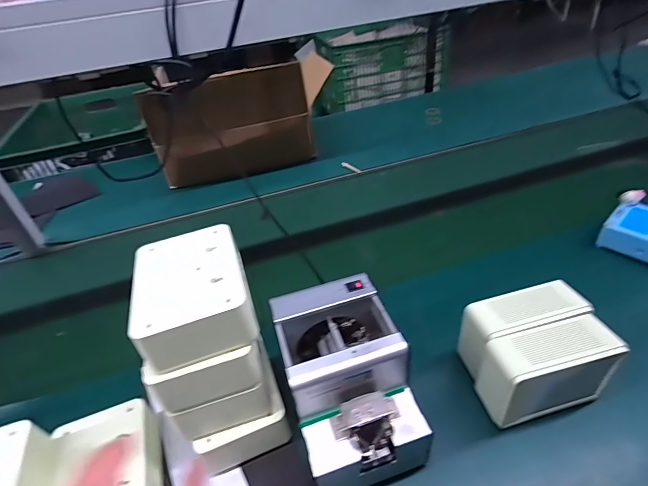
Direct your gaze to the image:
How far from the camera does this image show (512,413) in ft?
1.384

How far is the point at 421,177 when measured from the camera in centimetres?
105.7

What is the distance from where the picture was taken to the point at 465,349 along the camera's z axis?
1.630 ft

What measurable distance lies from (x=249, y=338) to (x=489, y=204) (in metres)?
1.102

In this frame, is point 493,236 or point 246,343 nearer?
point 246,343

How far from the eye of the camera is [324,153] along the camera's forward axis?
1768mm

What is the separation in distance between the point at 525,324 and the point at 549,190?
770 millimetres

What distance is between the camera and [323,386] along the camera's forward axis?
37.7cm

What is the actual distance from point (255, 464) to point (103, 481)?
21.9 centimetres

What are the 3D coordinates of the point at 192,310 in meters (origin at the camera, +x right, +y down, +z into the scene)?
(-0.118, 0.061, 0.340)

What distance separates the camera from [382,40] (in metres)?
1.654

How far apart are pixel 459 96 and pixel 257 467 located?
134.3 centimetres

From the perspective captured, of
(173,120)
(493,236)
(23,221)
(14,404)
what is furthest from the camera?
(493,236)

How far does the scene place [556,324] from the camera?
16.82 inches

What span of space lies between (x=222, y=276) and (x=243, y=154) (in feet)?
2.280

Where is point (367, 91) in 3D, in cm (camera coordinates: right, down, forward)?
(23.3, -80.3, 199.9)

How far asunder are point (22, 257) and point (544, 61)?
1665 mm

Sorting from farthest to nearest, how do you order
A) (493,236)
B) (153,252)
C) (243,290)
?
(493,236) > (153,252) > (243,290)

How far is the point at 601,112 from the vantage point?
82.5 centimetres

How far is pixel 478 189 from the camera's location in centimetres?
123.7

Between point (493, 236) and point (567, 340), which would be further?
point (493, 236)

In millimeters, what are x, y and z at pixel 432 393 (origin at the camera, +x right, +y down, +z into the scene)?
(137, 190, 477)

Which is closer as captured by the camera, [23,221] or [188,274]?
[188,274]
